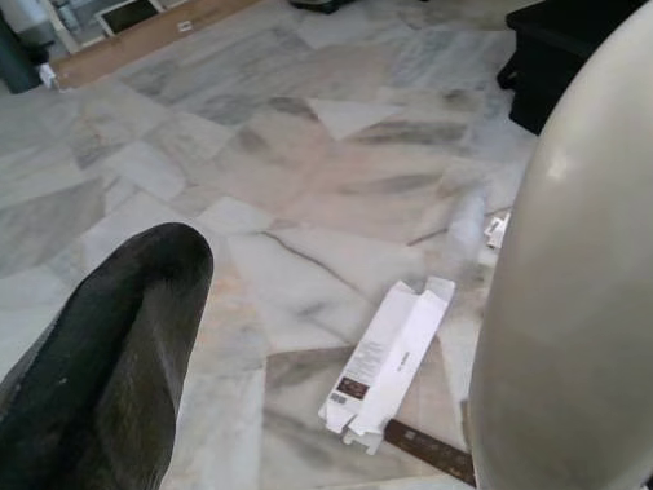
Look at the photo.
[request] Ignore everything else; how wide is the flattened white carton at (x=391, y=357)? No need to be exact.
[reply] That'd be about 11 centimeters.
